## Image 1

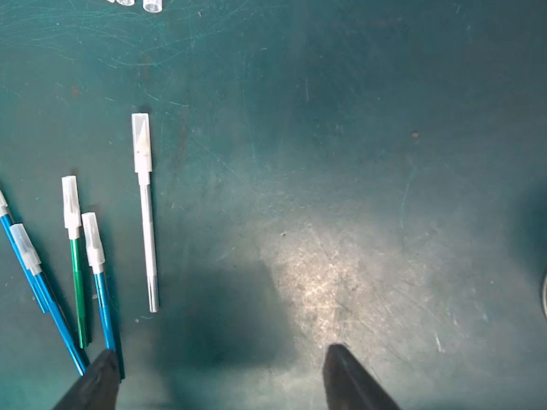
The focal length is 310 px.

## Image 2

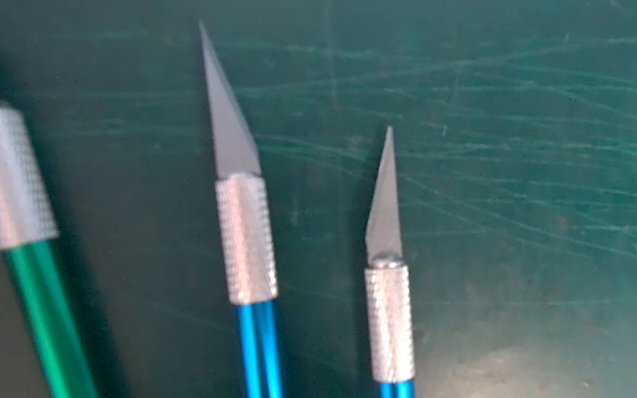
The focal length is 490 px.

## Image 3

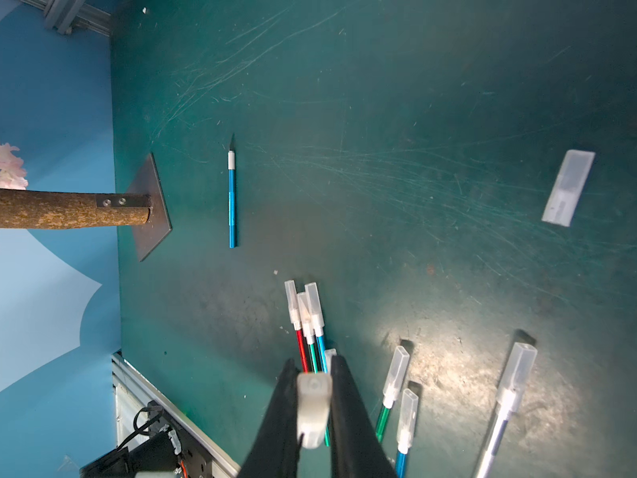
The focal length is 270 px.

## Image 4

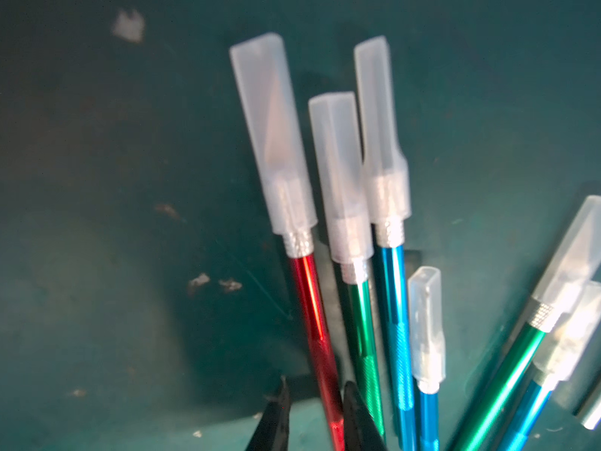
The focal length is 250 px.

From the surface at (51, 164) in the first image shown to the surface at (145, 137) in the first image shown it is 10.2 cm.
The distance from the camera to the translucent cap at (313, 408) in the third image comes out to 7.7 cm.
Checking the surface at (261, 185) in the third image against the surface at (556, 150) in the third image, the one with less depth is the surface at (556, 150) in the third image.
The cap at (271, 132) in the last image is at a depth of 6.7 cm.
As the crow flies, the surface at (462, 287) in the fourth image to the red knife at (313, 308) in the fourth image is 5.8 cm.
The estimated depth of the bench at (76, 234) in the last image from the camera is 7.1 cm.
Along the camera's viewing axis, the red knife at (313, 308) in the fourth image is 7.8 cm out.
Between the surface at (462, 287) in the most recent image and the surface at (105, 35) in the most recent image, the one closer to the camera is the surface at (105, 35) in the most recent image.
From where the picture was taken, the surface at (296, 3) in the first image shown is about 19.1 cm away.
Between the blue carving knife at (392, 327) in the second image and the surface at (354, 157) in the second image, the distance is 3.0 cm.
